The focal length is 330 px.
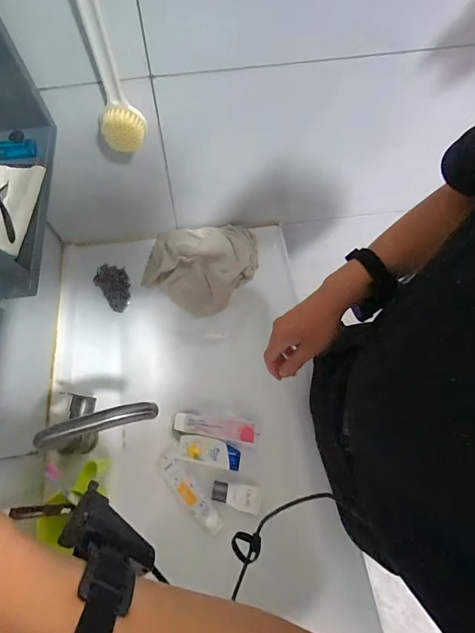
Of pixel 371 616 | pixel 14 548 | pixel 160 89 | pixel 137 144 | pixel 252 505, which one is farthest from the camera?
pixel 252 505

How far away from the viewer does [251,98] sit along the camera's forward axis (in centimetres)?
44.6

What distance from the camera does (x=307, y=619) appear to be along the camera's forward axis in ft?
1.84

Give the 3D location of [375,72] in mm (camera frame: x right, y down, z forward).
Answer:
(193, -350, 441)

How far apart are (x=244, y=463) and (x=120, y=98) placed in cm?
69.4

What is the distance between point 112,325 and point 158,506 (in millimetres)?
364

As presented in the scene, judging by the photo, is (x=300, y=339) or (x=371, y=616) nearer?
(x=300, y=339)

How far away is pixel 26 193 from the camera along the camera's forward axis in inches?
13.38

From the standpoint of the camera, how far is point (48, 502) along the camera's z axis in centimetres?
51.4

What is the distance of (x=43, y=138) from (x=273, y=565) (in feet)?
2.38

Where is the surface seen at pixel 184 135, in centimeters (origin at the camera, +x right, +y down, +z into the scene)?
(-9.0, -30.7, 50.2)

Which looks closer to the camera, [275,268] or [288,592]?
[288,592]

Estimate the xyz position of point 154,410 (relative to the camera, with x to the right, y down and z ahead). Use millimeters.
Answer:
(-118, 121, 470)

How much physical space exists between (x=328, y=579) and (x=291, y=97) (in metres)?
0.73

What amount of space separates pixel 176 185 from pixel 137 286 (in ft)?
0.84

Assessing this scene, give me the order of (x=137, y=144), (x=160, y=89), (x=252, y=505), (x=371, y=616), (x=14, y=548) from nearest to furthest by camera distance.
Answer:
(x=14, y=548) → (x=160, y=89) → (x=137, y=144) → (x=371, y=616) → (x=252, y=505)

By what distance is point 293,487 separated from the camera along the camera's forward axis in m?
0.71

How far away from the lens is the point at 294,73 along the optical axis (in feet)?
1.34

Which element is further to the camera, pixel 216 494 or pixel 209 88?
pixel 216 494

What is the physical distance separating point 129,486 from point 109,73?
70.8cm

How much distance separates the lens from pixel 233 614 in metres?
0.28

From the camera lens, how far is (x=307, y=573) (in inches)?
23.62

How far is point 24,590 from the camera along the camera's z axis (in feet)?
0.70
